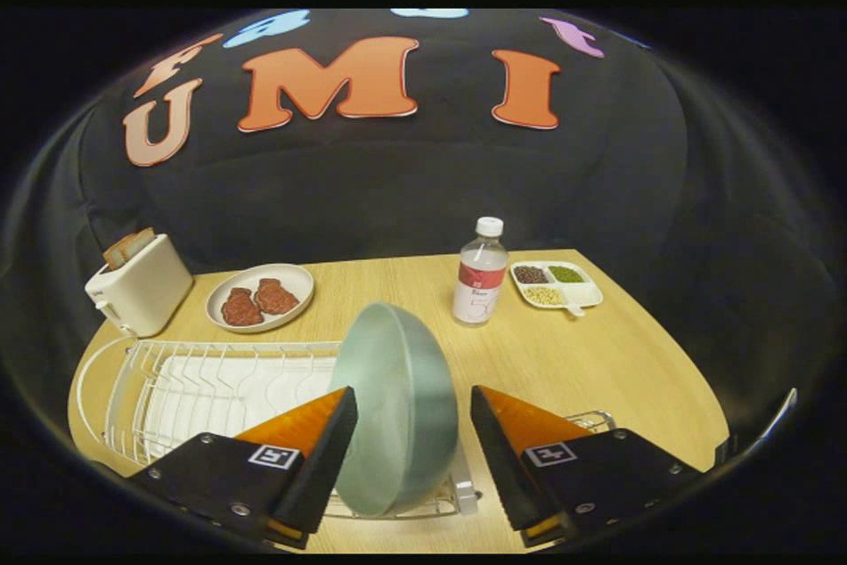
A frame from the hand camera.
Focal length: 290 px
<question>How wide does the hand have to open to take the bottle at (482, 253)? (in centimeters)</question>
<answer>Roughly 5.6 centimeters.</answer>
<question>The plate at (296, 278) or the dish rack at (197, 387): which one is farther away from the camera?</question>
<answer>The plate.</answer>
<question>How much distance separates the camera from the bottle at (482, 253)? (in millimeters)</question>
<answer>I'd say 337 millimeters.</answer>
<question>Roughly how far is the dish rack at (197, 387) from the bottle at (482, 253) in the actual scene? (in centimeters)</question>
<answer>I get 42.3 centimeters.</answer>
